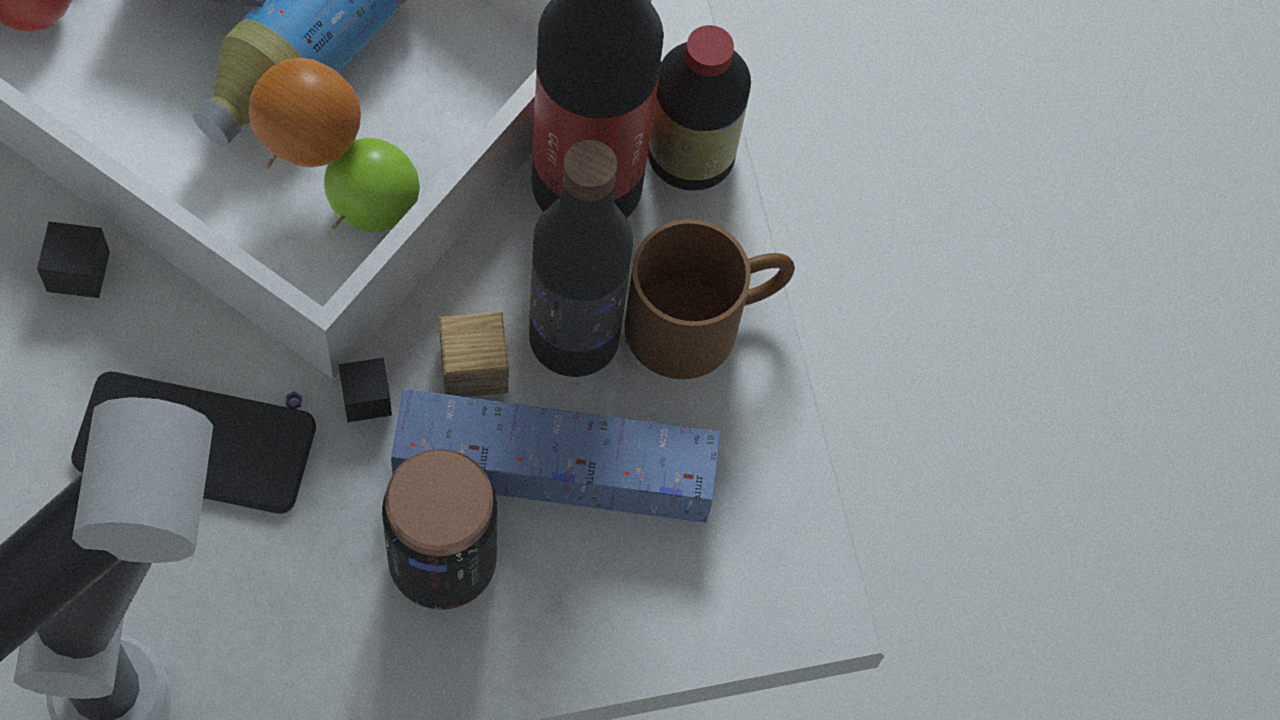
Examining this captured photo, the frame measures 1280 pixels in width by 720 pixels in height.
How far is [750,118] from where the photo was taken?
93.78 inches

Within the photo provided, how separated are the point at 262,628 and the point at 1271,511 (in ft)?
4.203

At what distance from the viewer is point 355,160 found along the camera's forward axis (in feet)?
4.509

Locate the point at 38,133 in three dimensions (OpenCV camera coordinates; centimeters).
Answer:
(-38.6, -14.5, 137.0)

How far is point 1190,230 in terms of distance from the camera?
2.361m

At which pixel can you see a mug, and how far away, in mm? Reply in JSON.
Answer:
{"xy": [693, 289], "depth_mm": 1421}

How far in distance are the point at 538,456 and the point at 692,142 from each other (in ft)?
0.774

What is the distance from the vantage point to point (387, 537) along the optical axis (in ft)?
4.106

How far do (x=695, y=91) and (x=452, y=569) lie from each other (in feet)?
1.135

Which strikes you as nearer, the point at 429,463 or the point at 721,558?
the point at 429,463

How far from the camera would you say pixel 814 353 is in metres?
2.269

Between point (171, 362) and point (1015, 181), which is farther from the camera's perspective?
point (1015, 181)

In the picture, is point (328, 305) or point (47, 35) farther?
point (47, 35)

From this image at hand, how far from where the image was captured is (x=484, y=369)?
1.348m

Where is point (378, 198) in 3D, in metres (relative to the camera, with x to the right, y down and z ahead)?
(-0.168, -0.104, 1.374)

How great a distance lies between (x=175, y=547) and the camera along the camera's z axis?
92.2cm

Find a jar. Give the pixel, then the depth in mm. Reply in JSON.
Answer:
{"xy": [440, 529], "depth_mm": 1225}

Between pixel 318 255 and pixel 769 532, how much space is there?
13.78 inches

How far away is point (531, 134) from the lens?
143.4 cm
